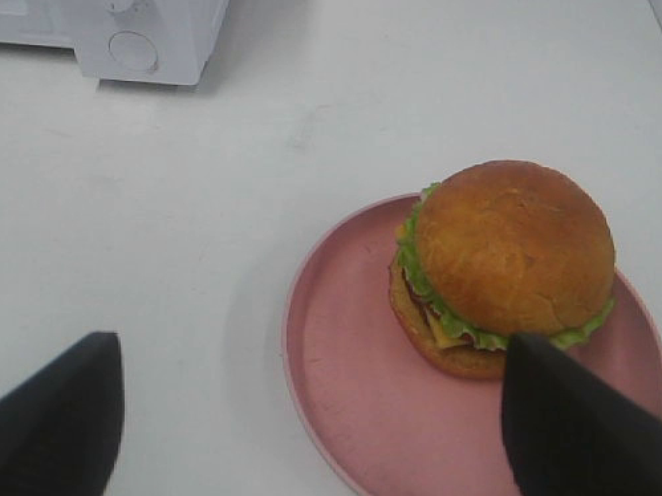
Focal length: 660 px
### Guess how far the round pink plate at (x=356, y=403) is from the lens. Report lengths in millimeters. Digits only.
370

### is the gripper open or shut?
open

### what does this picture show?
a burger with lettuce on a round pink plate on a white surface, with two dark gripper fingers at the bottom and part of a white object at the top left.

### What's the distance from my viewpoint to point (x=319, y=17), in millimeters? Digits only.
602

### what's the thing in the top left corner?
part of a white object with round knob-like details

